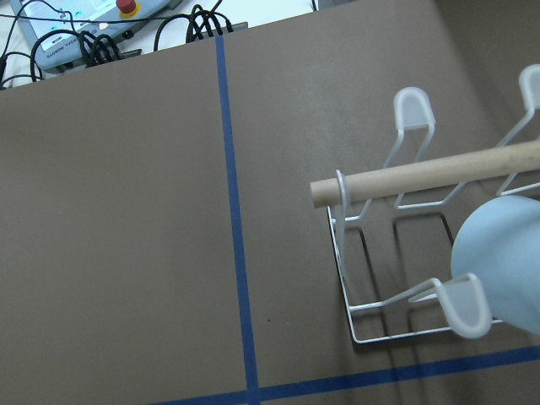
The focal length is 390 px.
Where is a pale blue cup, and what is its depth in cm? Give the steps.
Pixel: (495, 248)
Opposite edges: (495, 198), (495, 316)
Size in the image = 316 - 198 = 118 px
Physical size ~ 7.0 cm
Distance = focal length * physical size / size in the image = 390 * 7.0 / 118 = 23.1 cm
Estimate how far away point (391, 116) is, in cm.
39.4
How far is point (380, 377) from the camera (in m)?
0.31
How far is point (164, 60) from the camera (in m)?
0.48
